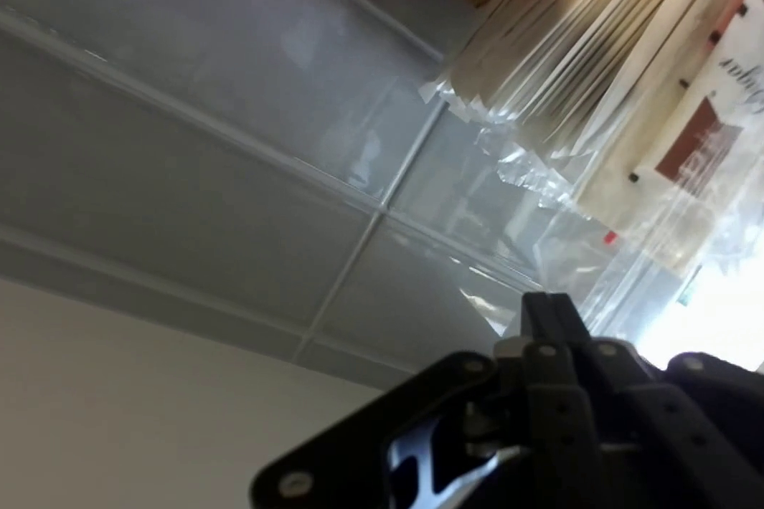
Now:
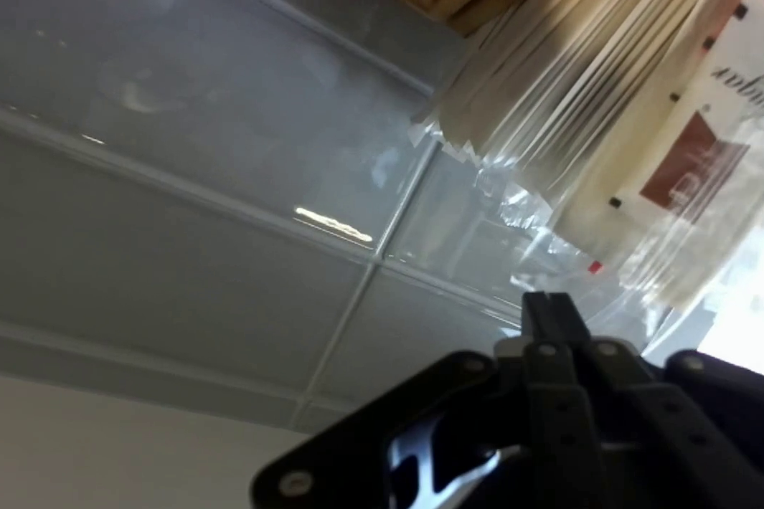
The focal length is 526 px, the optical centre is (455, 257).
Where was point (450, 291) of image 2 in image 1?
[446, 244]
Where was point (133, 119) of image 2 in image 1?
[175, 60]
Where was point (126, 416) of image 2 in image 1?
[148, 336]
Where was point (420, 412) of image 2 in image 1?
on the gripper
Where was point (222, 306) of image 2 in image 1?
[241, 241]
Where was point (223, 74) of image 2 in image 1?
[258, 25]
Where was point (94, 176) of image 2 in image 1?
[136, 110]
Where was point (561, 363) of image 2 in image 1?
on the gripper
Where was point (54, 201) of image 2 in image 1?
[99, 130]
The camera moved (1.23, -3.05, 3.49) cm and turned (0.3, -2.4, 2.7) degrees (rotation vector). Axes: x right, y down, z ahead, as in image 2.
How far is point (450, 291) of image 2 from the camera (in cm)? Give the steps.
Match in image 1: (446, 244)
Lens distortion: small
With the camera's turn undone = (446, 244) rotated by (-0.3, 2.4, -2.7) degrees = (467, 247)
Parallax in y = 247 - 291 = -44 px
Pixels from centre = 247 - 257 = -10 px
Depth = (focal length * move down - pixels from centre * move ahead) / parallax = (526 * (-3.05) - (-10) * 3.49) / (-44) = (-1604.3 - (-34.9)) / (-44) = -1569.4 / (-44) = 35.7 cm
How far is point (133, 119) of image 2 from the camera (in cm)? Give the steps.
Match in image 1: (175, 60)
Lens distortion: small
With the camera's turn undone = (175, 60) rotated by (-0.3, 2.4, -2.7) degrees = (195, 80)
Parallax in x = 195 - 133 = 62 px
Pixels from centre = 195 - 455 = -260 px
Depth = (focal length * move right - pixels from centre * move ahead) / parallax = (526 * 1.23 - (-260) * 3.49) / 62 = (646.98 - (-907.4)) / 62 = 1554.38 / 62 = 25.1 cm
